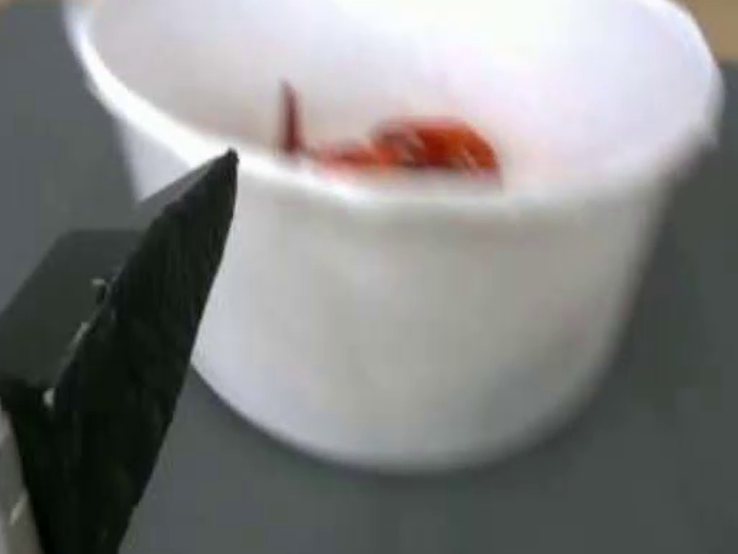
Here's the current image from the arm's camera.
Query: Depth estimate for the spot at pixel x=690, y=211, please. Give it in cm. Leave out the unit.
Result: 35.6
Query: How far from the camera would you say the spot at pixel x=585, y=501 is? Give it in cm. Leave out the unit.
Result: 23.3
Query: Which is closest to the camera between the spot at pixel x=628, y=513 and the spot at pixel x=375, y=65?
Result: spot at pixel x=628, y=513
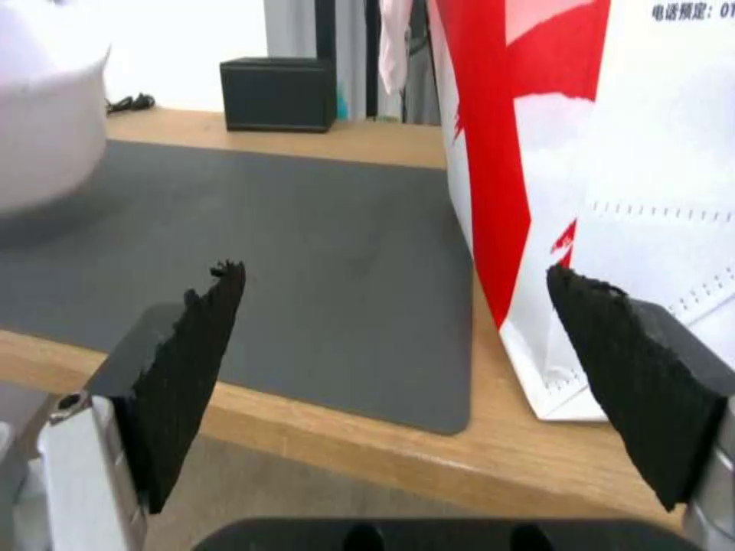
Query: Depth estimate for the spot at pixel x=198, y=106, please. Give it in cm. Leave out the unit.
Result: 92.1
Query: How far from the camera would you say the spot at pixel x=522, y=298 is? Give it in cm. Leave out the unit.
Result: 22.1
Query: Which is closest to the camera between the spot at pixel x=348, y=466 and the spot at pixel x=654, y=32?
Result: spot at pixel x=654, y=32
